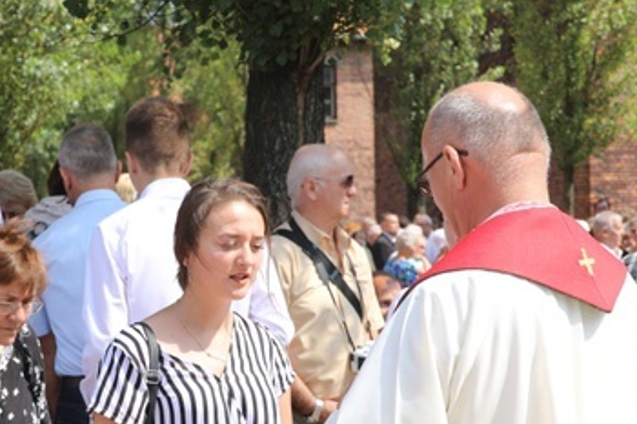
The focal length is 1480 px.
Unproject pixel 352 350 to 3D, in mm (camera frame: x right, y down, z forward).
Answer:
(138, 568, 6095)

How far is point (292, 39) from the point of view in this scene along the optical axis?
8033 millimetres

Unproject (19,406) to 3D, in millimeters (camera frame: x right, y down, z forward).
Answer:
(-864, 562, 4217)

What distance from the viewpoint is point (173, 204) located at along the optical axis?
542 centimetres

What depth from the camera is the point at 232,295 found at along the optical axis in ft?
13.3

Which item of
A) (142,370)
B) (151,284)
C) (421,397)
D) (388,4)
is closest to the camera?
(421,397)

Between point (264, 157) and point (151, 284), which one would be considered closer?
point (151, 284)

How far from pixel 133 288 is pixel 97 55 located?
1637 cm

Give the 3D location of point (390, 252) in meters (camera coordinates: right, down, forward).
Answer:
(0.97, 0.55, 20.30)

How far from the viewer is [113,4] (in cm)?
842

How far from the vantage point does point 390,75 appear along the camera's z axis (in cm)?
3368

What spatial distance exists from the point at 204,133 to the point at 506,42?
7205 mm

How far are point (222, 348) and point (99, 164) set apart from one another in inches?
88.7

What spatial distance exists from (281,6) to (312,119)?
2.56 ft

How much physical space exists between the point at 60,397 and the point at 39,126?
48.7ft

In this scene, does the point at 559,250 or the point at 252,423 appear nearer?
the point at 559,250

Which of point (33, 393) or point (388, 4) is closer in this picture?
point (33, 393)

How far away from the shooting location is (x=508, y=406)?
9.55 feet

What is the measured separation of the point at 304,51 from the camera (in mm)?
8177

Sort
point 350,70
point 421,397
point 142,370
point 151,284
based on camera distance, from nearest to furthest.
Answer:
point 421,397
point 142,370
point 151,284
point 350,70

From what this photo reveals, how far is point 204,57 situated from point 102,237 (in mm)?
3807

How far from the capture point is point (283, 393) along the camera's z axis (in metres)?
4.19

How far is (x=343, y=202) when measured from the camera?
6.10 m
